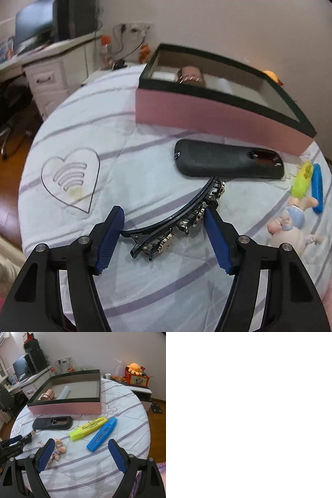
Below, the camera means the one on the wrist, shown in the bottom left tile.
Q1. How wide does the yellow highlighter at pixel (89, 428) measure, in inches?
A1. 1.0 inches

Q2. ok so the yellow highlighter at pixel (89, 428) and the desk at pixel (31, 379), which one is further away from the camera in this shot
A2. the desk

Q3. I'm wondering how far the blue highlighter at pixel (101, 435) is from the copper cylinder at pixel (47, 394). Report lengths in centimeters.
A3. 25.1 centimeters

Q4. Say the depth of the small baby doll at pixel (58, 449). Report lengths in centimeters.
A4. 16.7 centimeters

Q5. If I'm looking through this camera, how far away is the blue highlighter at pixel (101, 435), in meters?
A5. 0.171 meters

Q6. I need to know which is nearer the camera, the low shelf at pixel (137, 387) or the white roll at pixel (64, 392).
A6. the white roll

